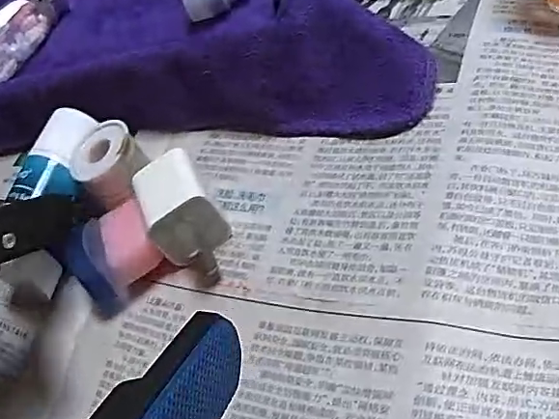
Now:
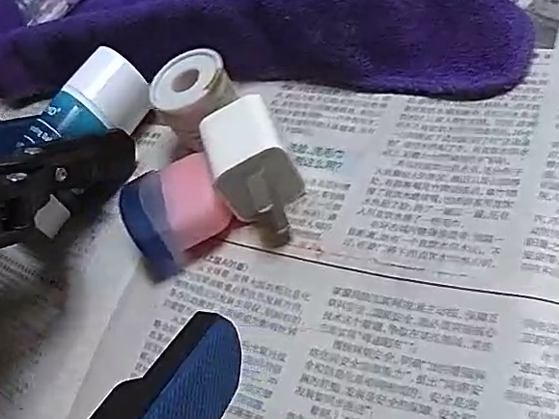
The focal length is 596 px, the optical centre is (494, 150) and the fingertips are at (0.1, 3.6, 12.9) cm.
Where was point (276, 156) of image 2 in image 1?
[200, 204]
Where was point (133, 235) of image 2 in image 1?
[81, 278]
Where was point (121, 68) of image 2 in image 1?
[77, 122]
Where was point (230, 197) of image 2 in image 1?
[161, 244]
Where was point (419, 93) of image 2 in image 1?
[331, 134]
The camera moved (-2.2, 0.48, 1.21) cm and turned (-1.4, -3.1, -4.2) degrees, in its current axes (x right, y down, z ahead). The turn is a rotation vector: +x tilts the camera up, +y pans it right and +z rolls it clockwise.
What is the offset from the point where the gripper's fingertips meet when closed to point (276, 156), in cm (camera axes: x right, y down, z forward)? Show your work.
Same point in image 1: (200, 204)
Lens distortion: too large to triangulate
Estimated depth ≈ 17.2 cm
Right of the camera ≈ -6.6 cm
Down from the camera ≈ 0.2 cm
From the fingertips = (right, down, depth) - fingertips = (-6.6, 0.2, 17.2) - (0.1, 3.6, 12.9) = (-6.7, -3.4, 4.3) cm
Would the fingertips close on that exact spot? no
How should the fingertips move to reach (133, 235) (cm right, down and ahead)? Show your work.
Same point in image 1: (81, 278)
Lens distortion: too large to triangulate
Estimated depth ≈ 16.4 cm
Right of the camera ≈ -11.5 cm
Down from the camera ≈ 2.7 cm
From the fingertips = (right, down, depth) - fingertips = (-11.5, 2.7, 16.4) - (0.1, 3.6, 12.9) = (-11.6, -0.9, 3.5) cm
Would the fingertips close on that exact spot? no
